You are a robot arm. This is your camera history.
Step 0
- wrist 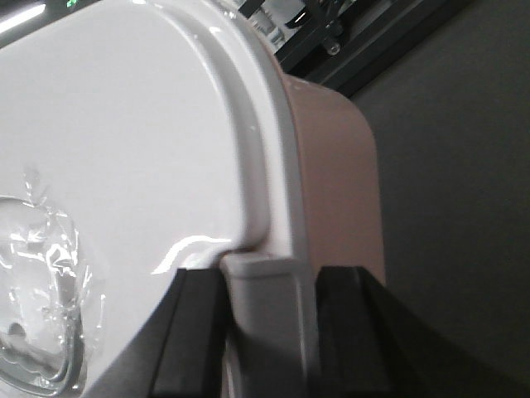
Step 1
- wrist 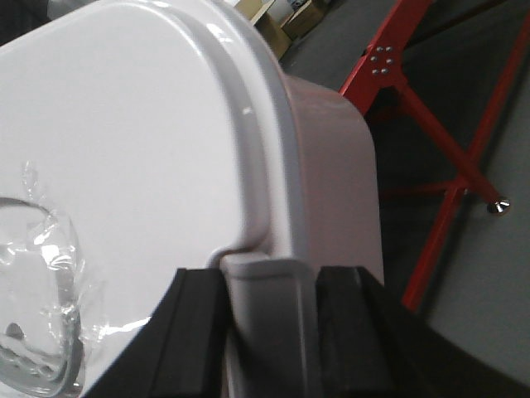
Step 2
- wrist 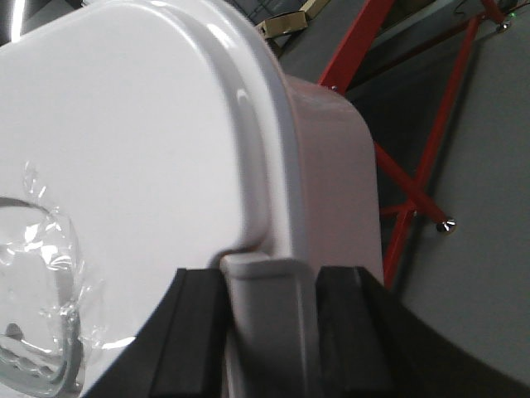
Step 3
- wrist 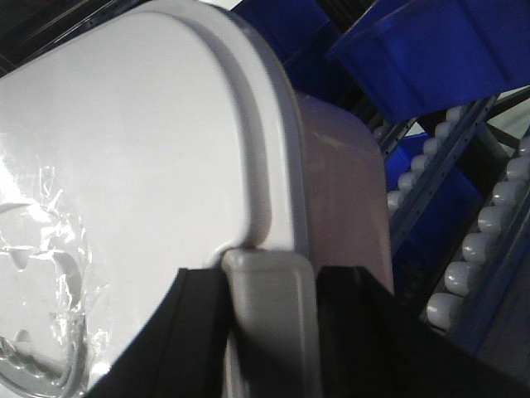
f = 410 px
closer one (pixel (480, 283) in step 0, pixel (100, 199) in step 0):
pixel (100, 199) in step 0
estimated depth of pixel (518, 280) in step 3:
359 millimeters
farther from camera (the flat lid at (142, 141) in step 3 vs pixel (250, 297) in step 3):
the flat lid at (142, 141) in step 3
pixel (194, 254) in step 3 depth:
119 millimeters
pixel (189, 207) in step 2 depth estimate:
114 millimeters
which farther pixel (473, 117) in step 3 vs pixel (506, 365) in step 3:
pixel (473, 117) in step 3
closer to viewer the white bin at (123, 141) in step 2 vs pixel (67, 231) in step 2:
the white bin at (123, 141) in step 2
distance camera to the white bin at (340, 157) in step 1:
184 millimeters
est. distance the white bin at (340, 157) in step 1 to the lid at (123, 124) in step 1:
93 millimeters
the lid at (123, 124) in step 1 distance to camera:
146 millimeters
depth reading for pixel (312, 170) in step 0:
123 millimeters
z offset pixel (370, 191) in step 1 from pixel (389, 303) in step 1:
121 millimeters
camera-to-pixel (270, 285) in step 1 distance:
100 millimeters
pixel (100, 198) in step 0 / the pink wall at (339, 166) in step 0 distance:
84 millimeters
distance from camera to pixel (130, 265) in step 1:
146 millimeters
